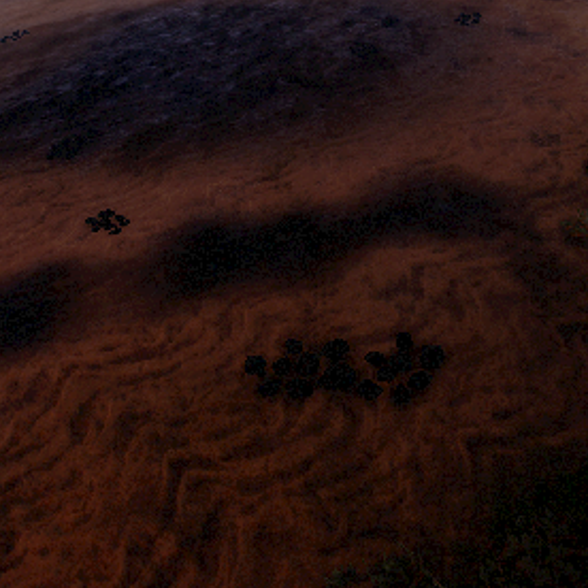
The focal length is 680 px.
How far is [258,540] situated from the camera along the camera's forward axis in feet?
14.7

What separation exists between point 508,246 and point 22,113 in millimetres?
8138

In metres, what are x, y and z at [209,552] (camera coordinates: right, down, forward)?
(-0.51, 1.51, 4.44)

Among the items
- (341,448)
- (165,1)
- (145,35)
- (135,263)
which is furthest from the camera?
(165,1)

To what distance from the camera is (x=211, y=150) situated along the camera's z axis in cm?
890

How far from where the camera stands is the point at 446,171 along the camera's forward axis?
25.5ft

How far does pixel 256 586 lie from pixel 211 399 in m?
1.39

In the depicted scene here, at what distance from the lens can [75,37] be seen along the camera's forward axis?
14.1m

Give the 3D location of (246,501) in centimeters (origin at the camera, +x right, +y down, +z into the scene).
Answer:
(-31, 127, 465)

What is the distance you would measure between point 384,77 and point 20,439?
765 cm

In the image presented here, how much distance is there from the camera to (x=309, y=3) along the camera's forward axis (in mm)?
14279

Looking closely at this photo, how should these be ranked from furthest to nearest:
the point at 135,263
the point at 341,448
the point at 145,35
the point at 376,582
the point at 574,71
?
the point at 145,35
the point at 574,71
the point at 135,263
the point at 341,448
the point at 376,582

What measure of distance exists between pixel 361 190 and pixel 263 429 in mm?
3515

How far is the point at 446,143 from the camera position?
834cm

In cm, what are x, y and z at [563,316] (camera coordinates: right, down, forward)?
(217, 13, 565)

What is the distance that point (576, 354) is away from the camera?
211 inches

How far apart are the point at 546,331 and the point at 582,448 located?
108cm

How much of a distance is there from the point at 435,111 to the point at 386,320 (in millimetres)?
4445

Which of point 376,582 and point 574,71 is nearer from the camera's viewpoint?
point 376,582

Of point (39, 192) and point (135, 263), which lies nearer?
point (135, 263)

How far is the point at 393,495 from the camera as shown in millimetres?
4604

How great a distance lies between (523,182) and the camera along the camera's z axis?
7.40 meters

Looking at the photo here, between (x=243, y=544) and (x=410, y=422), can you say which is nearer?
(x=243, y=544)
